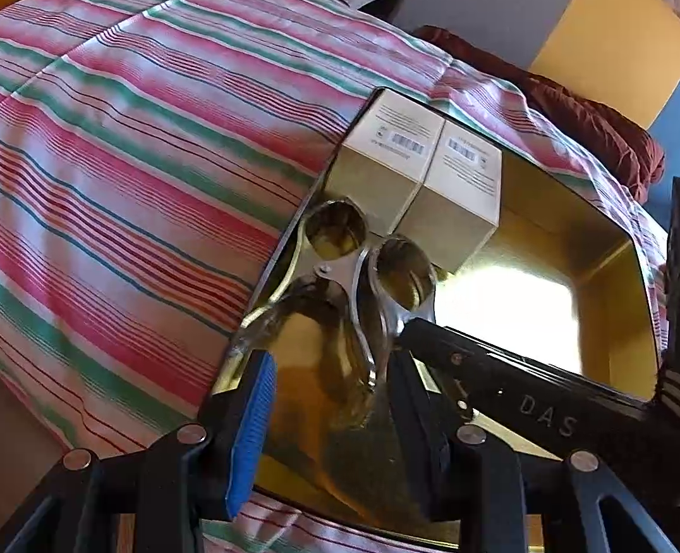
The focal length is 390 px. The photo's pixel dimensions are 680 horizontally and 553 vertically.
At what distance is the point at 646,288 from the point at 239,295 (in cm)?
31.7

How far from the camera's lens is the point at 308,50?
0.35 meters

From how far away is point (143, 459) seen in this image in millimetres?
67

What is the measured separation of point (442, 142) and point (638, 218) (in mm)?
414

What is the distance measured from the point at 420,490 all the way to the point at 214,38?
0.40 m

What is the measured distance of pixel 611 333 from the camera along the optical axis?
0.911ft

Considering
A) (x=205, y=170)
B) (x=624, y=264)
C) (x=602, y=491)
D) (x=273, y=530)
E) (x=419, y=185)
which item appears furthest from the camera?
(x=624, y=264)

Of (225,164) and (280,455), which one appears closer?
(280,455)

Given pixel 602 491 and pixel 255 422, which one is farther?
pixel 255 422

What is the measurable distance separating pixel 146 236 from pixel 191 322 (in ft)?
0.19

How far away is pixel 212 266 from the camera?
20.7 centimetres

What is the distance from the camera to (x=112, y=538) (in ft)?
0.19

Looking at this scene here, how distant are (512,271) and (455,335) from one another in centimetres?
15.1

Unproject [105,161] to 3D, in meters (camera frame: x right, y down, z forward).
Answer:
(-0.155, -0.075, 0.216)

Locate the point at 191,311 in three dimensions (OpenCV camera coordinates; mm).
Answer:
(-76, 19, 190)

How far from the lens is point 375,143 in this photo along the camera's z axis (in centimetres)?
21.9

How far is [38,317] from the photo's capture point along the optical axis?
0.16 m

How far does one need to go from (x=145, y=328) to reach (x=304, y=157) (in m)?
0.17

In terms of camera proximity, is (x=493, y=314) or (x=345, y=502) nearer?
(x=345, y=502)

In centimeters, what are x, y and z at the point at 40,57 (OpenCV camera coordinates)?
(-28.3, -20.3, 24.0)

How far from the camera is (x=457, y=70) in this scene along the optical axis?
16.89 inches

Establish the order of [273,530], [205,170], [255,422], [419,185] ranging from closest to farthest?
[255,422] → [273,530] → [419,185] → [205,170]

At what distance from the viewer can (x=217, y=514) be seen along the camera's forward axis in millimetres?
65
